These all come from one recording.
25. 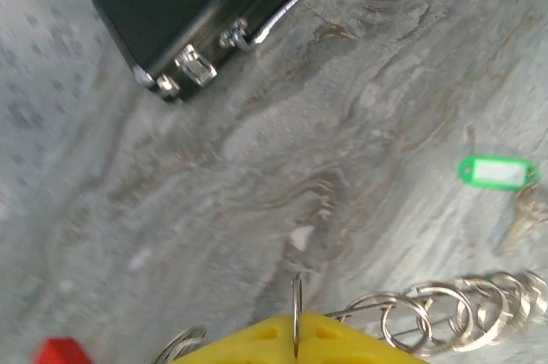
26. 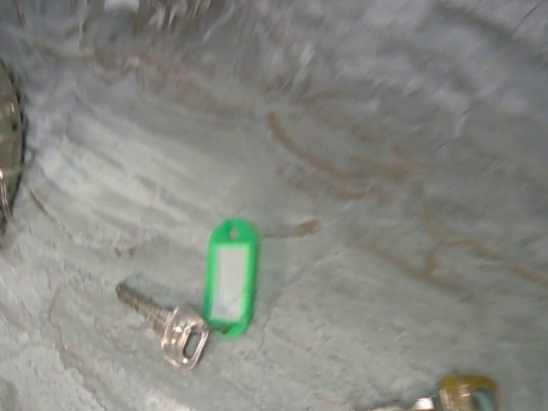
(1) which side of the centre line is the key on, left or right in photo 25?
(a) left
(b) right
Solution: (b) right
